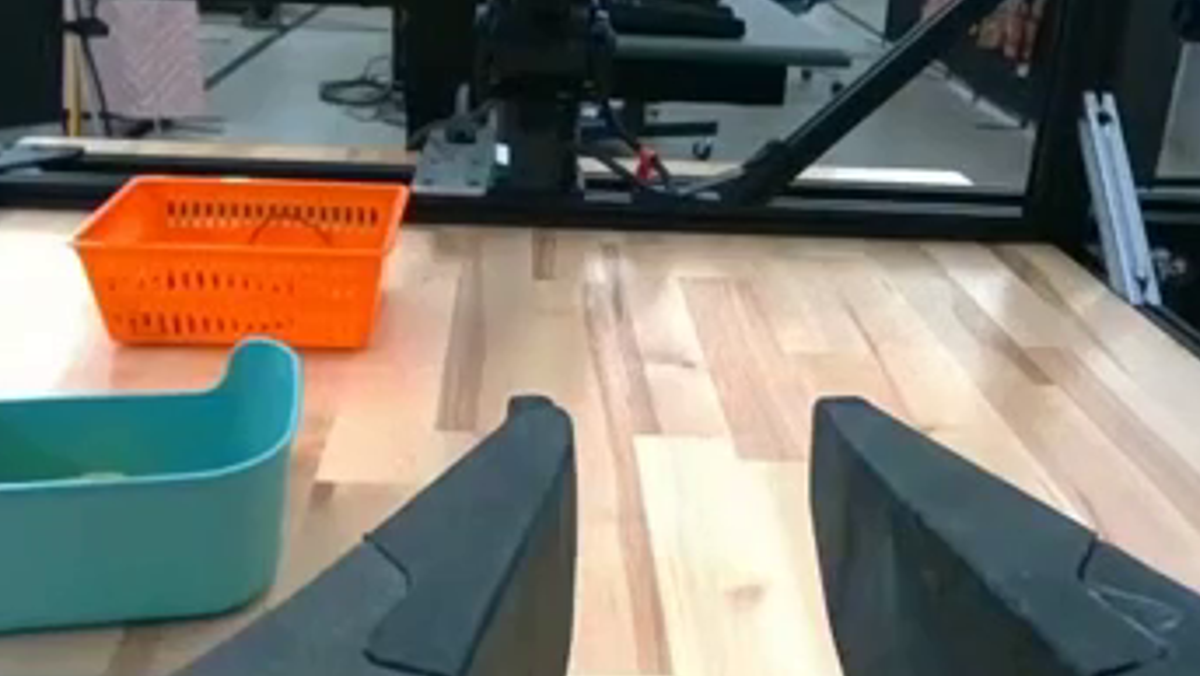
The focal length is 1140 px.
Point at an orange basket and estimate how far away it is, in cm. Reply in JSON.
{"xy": [229, 257], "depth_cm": 53.7}
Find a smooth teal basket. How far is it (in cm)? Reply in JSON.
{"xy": [106, 527], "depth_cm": 33.3}
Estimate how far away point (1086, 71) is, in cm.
75.1
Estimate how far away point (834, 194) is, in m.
0.814
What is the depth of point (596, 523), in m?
0.433
